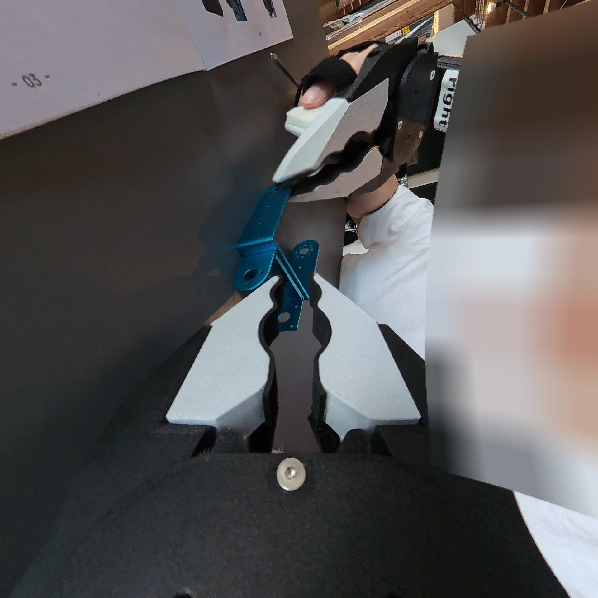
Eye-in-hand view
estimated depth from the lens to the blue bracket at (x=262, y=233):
5.5 inches
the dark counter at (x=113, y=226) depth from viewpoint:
3.4 inches
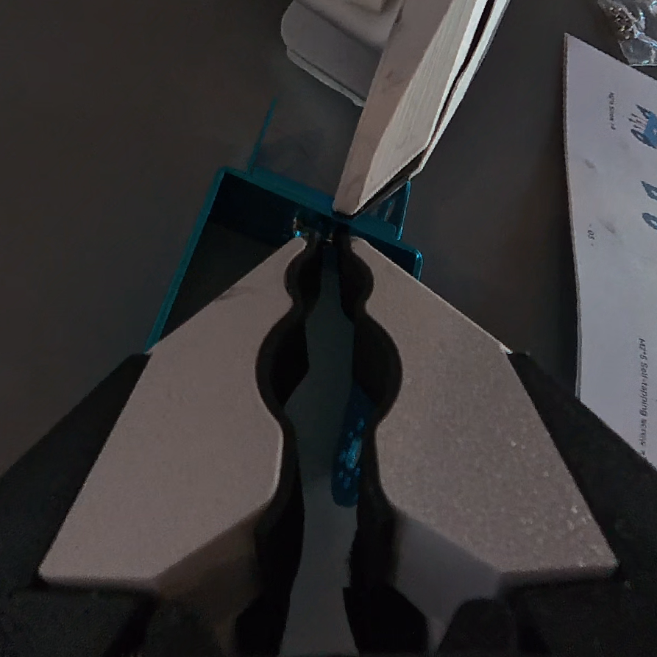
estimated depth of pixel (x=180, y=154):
6.5 inches
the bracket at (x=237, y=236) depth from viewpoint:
6.4 inches
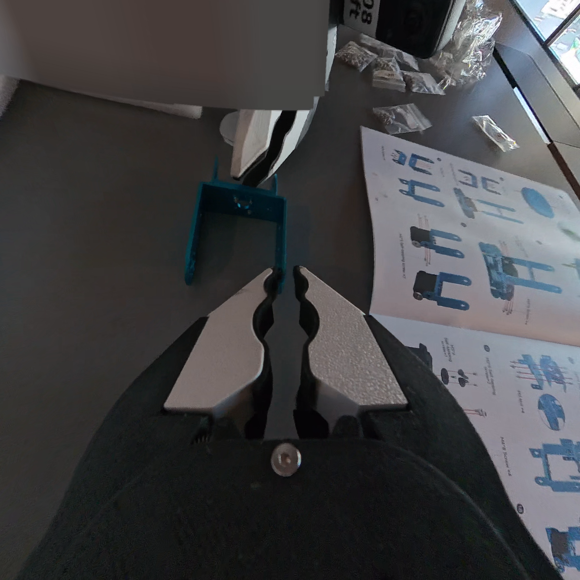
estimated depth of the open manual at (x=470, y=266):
7.8 inches
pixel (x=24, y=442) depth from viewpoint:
4.2 inches
